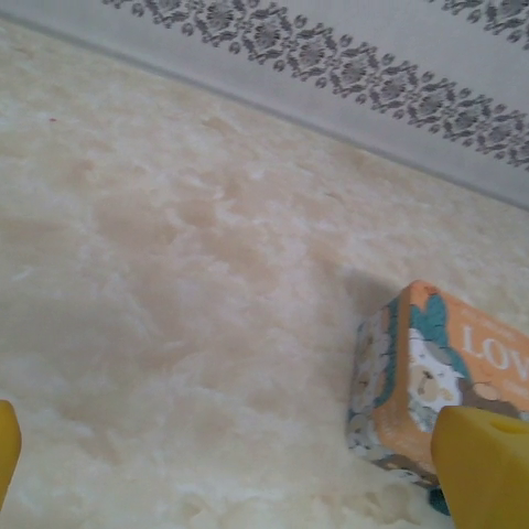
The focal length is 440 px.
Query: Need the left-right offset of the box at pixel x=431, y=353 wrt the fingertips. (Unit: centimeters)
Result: 14.4 cm right
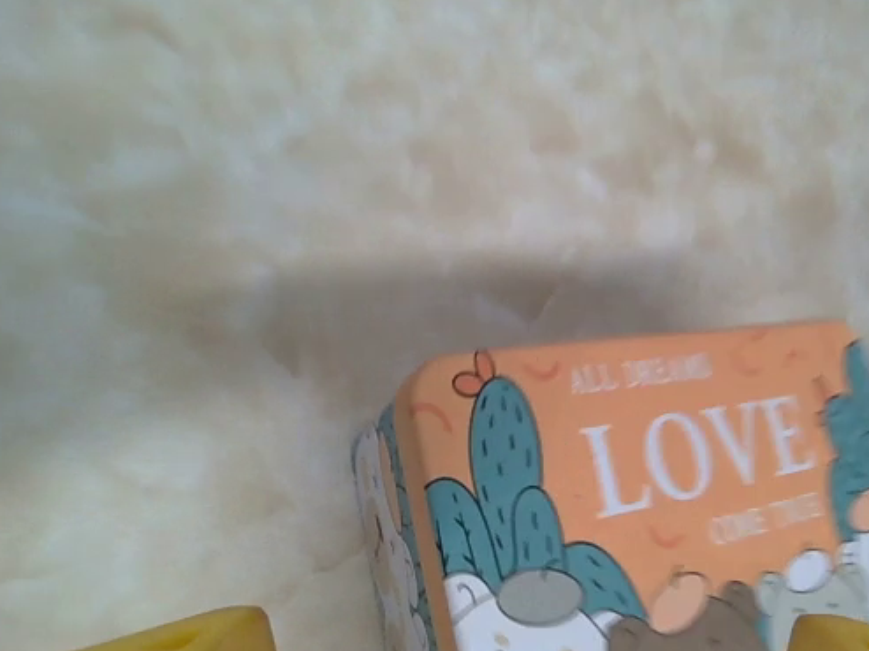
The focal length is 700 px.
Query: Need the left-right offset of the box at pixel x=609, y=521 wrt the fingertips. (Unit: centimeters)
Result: 2.1 cm right
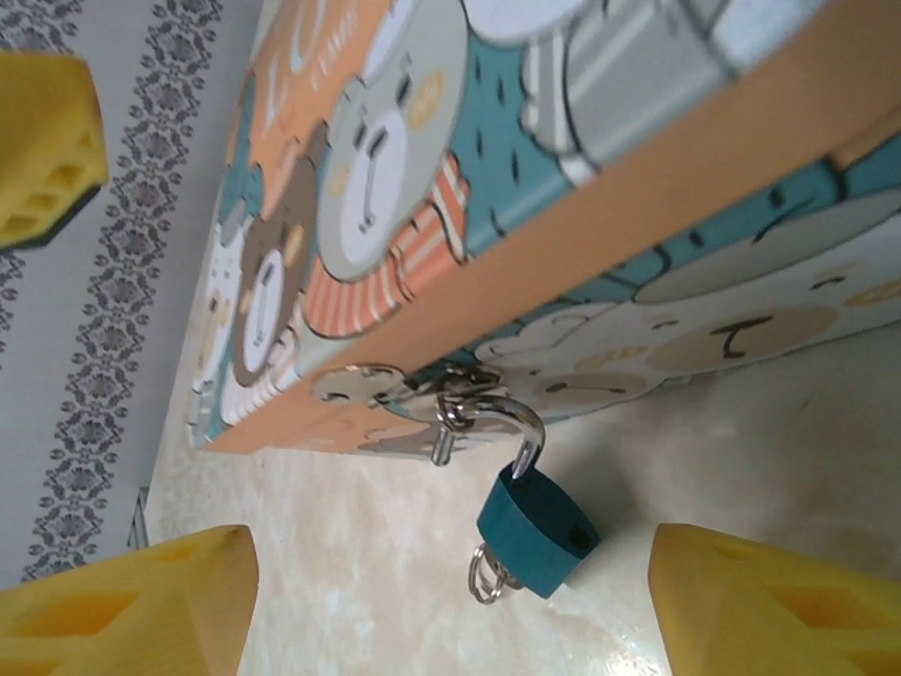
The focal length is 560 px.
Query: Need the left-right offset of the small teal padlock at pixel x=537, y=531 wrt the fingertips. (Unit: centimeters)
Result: 1.7 cm right
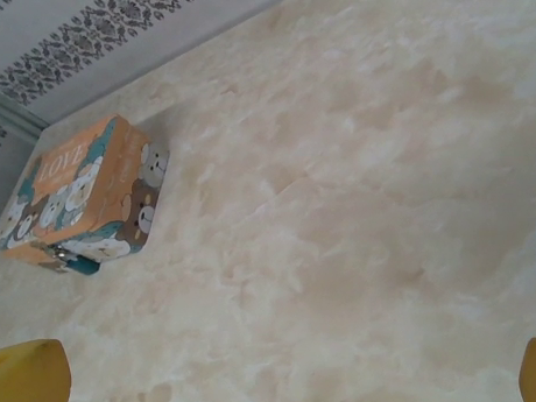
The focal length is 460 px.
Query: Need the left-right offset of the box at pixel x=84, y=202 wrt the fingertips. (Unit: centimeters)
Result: 18.6 cm left
